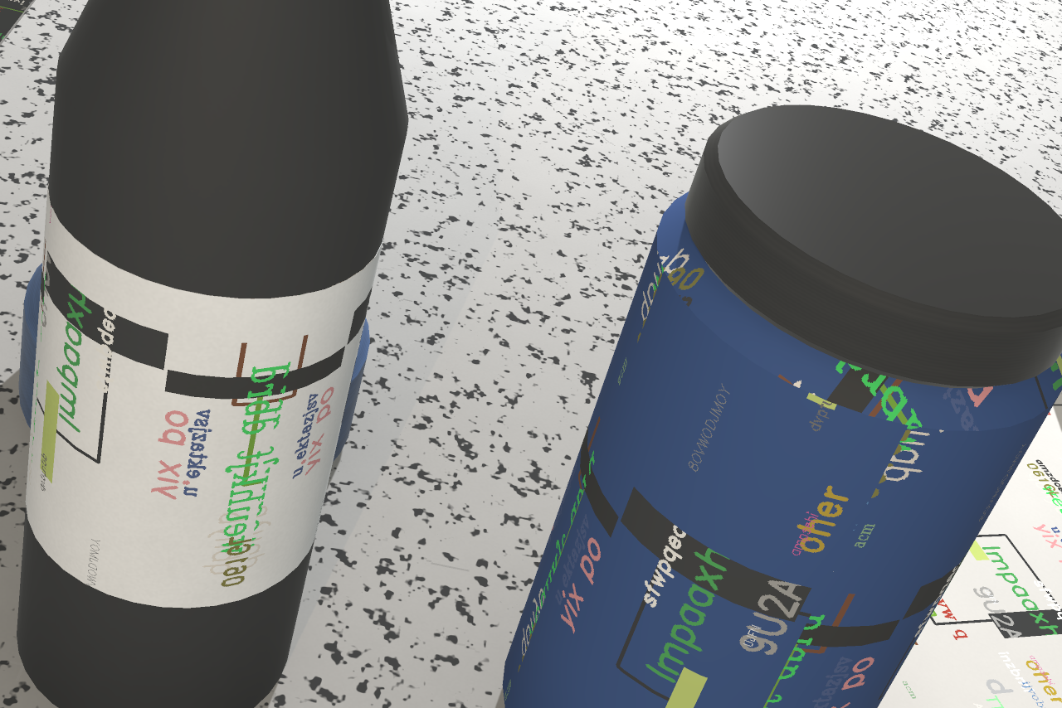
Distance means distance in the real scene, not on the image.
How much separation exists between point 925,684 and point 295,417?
172 mm

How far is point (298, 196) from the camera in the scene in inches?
9.43

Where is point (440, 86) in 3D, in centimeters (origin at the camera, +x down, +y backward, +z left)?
(-10.6, -59.0, 3.6)

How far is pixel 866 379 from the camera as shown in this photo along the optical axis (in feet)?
0.808

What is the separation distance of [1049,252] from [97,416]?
0.565 feet

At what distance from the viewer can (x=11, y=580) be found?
337 mm

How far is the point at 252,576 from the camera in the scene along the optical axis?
29.3 centimetres

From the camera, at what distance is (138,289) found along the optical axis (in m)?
0.247

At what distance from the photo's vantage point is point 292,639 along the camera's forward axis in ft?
1.127

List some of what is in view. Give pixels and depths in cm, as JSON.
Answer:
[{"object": "jar", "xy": [797, 422], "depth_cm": 25.0}]

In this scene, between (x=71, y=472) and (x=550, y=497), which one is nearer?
(x=71, y=472)

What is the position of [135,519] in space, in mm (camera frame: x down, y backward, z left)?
(31, -276, 73)

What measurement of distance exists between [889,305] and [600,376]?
22.3 cm

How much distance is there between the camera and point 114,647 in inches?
11.66

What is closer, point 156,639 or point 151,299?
point 151,299

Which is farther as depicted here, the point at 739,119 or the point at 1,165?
the point at 1,165

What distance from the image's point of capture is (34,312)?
1.188 ft

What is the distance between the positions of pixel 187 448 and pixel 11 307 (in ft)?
0.566
